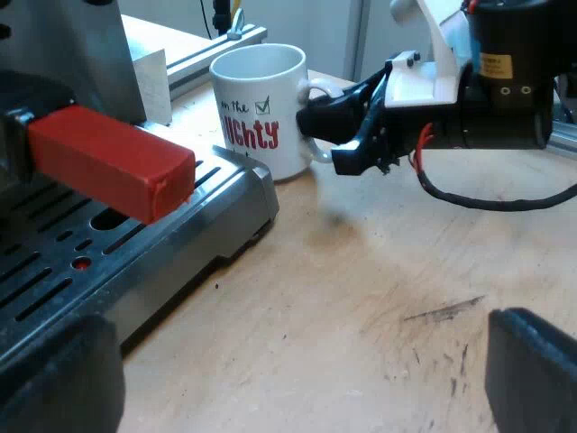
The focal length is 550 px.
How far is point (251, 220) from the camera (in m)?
0.401
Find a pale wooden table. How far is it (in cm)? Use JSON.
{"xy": [361, 299], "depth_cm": 38.1}
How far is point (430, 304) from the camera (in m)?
0.381
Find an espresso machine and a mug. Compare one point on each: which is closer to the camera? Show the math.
Espresso machine: pixel (63, 46), depth: about 35.5 cm
Mug: pixel (262, 108), depth: about 43.6 cm
Compare the depths: 35.5 < 43.6
Answer: espresso machine
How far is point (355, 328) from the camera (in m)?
0.359
